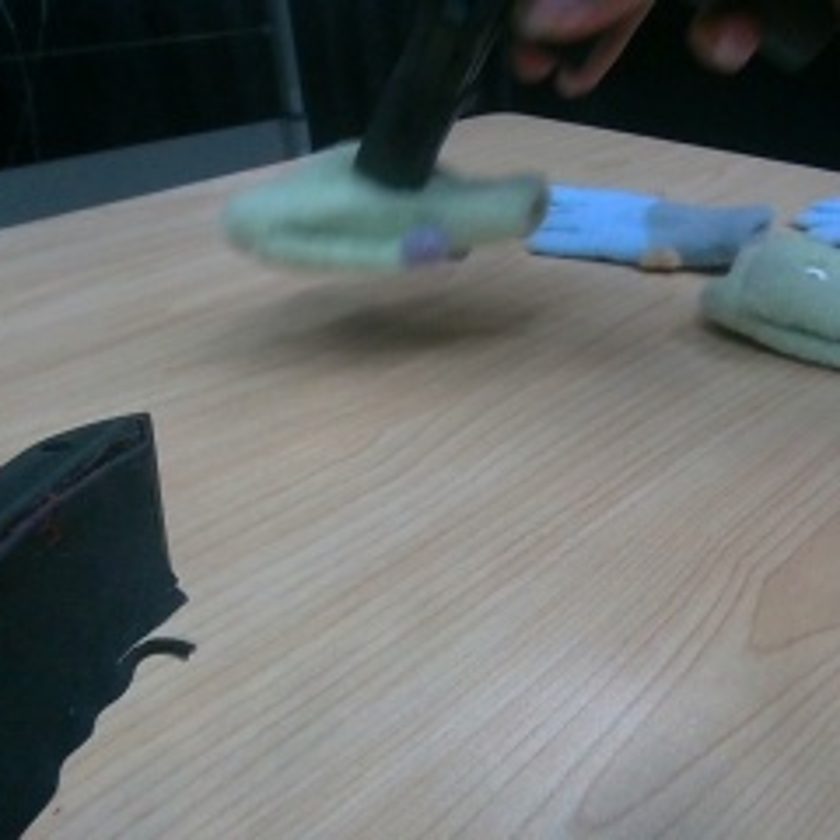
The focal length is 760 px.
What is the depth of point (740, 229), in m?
0.35
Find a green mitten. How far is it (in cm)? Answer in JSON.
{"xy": [838, 306], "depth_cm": 26.9}
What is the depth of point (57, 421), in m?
0.27
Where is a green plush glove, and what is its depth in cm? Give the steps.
Pixel: (320, 218)
Edges: (237, 198), (537, 221)
Span in pixels = sqrt((537 - 237)**2 + (221 - 198)**2) = 301 px
Physical span ~ 10.5 cm
Depth = focal length * physical span / span in pixels = 760 * 10.5 / 301 = 26.5 cm
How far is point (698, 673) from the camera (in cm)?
16.6
